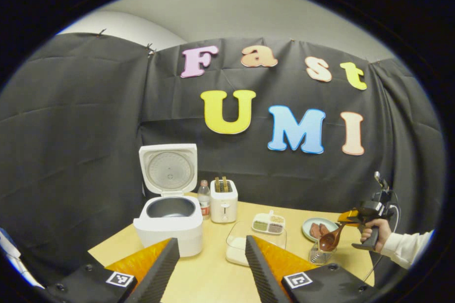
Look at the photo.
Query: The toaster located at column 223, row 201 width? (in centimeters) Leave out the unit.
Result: 12.7
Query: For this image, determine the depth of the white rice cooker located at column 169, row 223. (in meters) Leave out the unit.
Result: 0.486
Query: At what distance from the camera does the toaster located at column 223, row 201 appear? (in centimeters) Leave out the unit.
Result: 72.4
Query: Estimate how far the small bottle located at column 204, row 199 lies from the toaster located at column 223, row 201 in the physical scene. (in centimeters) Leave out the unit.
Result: 10.8
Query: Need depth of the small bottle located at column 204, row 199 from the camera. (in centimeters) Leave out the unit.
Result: 77.8
